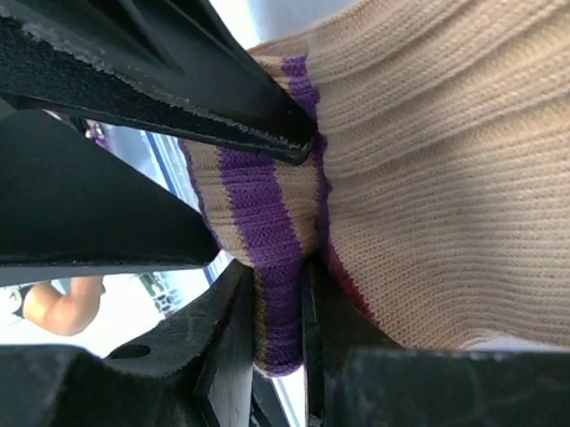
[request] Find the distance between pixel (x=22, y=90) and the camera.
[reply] ~7.6 centimetres
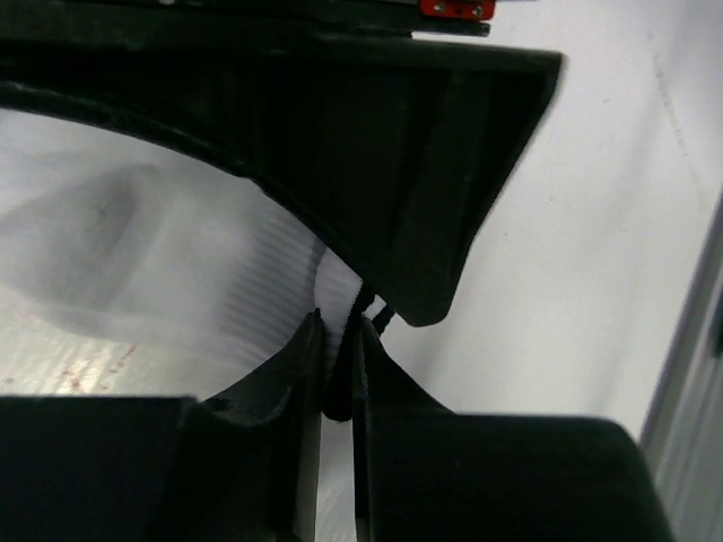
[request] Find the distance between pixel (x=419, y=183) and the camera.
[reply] ~10.0 centimetres
